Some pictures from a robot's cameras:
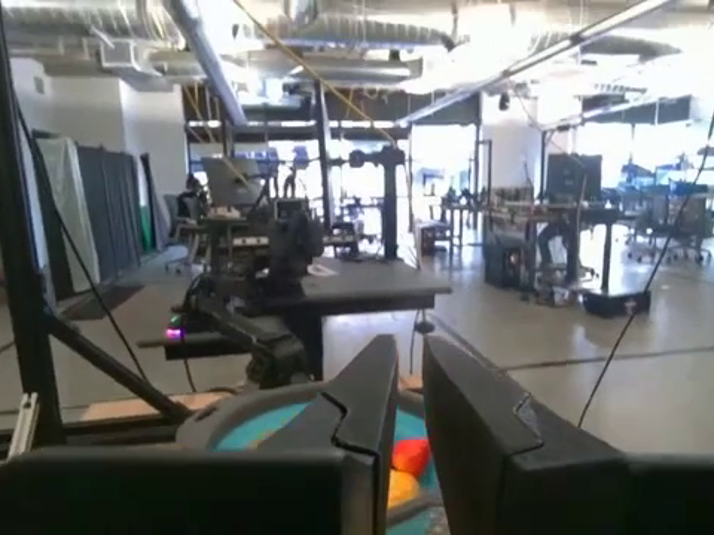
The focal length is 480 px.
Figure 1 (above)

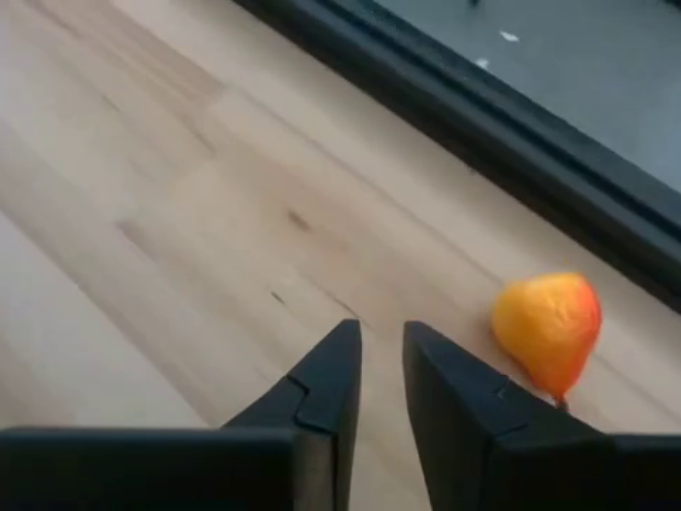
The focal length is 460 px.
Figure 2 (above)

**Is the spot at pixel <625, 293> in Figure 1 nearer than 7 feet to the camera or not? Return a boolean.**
False

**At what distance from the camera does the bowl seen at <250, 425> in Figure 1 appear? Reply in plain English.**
Around 1.3 feet.

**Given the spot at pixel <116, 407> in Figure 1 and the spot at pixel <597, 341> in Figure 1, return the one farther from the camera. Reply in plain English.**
Farther: the spot at pixel <597, 341> in Figure 1

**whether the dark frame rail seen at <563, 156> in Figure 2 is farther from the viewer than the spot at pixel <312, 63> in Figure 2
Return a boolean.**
False

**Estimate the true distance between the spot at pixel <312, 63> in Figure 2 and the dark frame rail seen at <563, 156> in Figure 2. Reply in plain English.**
I'd say 0.4 feet.

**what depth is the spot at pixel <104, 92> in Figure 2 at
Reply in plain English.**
The camera is 0.6 feet from the spot at pixel <104, 92> in Figure 2.

